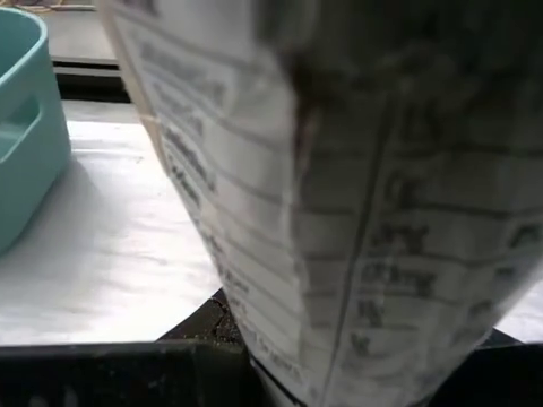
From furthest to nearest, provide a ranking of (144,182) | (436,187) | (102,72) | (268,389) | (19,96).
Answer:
(102,72) → (144,182) → (19,96) → (268,389) → (436,187)

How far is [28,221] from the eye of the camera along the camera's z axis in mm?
158

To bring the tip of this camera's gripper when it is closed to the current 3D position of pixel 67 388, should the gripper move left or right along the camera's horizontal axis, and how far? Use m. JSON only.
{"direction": "left", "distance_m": 0.033}

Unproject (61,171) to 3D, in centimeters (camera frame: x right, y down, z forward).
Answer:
(-10.1, -1.5, 17.7)

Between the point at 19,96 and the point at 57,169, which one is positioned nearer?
the point at 19,96

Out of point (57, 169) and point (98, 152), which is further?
point (98, 152)

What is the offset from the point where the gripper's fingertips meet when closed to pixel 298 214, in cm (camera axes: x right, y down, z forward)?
(-0.8, -1.9, -5.7)

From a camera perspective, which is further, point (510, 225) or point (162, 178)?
point (162, 178)

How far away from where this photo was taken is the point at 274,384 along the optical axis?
68mm

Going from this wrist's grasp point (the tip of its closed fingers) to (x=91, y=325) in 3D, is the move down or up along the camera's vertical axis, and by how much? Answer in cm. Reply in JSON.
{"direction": "down", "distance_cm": 2.4}

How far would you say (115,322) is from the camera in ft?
0.44

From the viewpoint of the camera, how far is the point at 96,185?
174mm

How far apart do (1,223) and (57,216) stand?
0.03m

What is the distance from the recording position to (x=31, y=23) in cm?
14.7

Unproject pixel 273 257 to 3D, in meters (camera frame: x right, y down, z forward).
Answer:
(0.000, 0.008, 0.058)

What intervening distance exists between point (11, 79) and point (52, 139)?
36 millimetres

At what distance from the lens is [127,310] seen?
0.14 m

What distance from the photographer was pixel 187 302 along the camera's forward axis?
13.9cm

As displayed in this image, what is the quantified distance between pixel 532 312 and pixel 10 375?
169 millimetres

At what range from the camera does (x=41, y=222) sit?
159 mm

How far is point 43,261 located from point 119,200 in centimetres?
3.9

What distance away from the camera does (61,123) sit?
0.529 ft

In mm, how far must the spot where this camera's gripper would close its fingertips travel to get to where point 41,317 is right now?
101

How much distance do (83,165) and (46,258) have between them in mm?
52

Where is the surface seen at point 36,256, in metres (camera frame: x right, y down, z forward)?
(-0.095, 0.021, 0.149)

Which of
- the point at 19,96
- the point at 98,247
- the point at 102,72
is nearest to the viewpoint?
the point at 19,96

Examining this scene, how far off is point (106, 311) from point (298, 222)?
11.2cm
